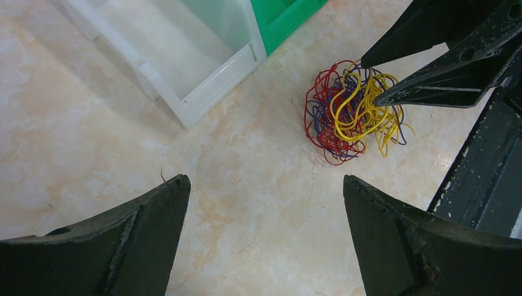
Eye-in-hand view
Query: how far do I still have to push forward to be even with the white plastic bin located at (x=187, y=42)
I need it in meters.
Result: 0.208 m
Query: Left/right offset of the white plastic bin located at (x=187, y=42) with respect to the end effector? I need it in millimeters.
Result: left 90 mm
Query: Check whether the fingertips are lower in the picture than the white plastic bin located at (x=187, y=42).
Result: yes
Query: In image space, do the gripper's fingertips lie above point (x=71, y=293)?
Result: yes
